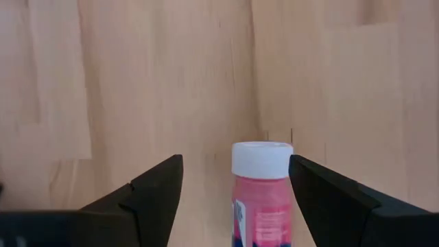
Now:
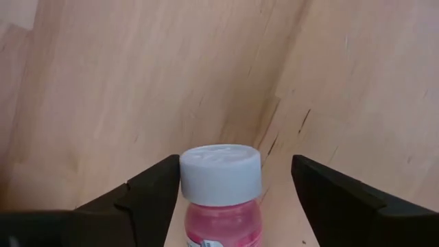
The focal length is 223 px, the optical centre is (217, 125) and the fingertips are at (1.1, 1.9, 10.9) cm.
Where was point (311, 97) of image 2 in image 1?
[289, 119]
